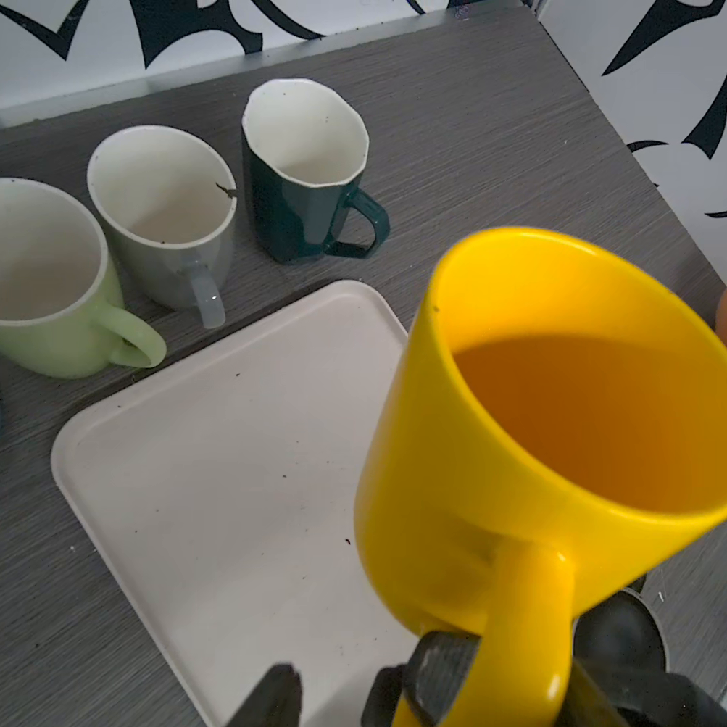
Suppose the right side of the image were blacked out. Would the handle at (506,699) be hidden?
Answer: yes
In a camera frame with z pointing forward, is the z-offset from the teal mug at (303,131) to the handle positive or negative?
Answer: negative
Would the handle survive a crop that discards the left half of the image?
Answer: yes
